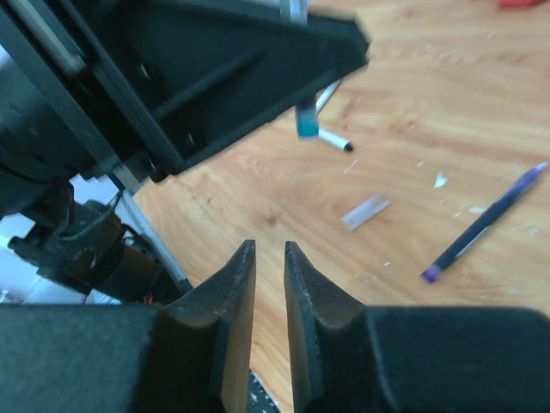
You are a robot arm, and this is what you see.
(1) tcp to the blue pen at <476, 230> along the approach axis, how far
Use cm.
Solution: For the fingertips to be even with the blue pen at <476, 230>, the arm must advance 5.9 centimeters.
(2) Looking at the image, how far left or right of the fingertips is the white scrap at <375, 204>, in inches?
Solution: The lateral shift required before the jaws line up with the white scrap at <375, 204> is 4.0 inches to the right.
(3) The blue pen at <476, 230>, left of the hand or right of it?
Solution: The blue pen at <476, 230> lies to the gripper's right.
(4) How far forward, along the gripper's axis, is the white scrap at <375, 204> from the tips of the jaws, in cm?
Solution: Along where the gripper points, the separation between its tips and the white scrap at <375, 204> is 11.8 centimeters.
